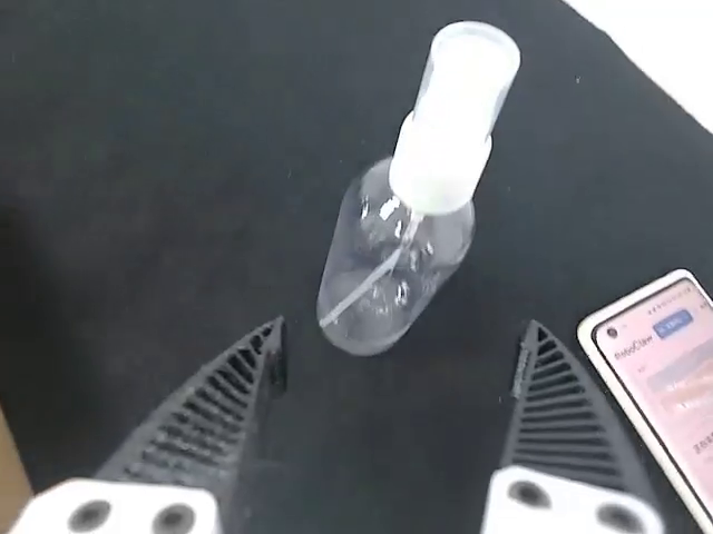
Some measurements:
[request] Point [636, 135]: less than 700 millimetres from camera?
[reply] Yes.
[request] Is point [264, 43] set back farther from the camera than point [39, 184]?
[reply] Yes.
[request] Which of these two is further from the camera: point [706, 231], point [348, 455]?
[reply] As for point [706, 231] and point [348, 455], the farther away is point [706, 231].
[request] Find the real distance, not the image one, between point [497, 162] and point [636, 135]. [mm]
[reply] In the real scene, point [497, 162] and point [636, 135] are separated by 95 millimetres, point to point.
